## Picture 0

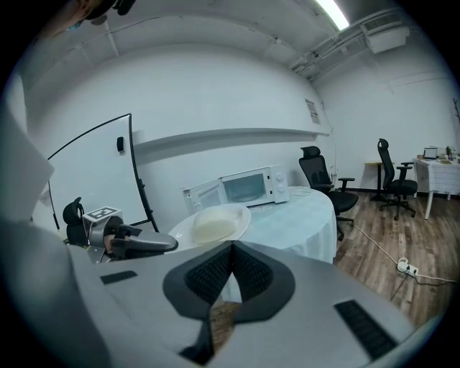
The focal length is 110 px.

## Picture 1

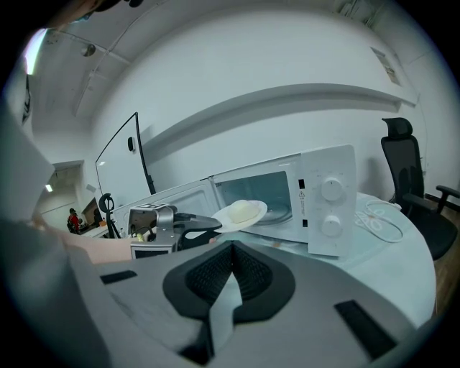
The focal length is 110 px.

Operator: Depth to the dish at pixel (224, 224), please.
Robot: 24.8 cm
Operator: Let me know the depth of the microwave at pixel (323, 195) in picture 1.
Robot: 16.8 cm
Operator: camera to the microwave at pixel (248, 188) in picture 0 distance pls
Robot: 79.1 cm
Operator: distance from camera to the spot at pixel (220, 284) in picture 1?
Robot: 7.7 cm
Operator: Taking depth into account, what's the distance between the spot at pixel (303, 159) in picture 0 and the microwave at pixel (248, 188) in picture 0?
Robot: 107.4 cm
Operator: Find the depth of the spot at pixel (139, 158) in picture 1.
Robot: 70.2 cm
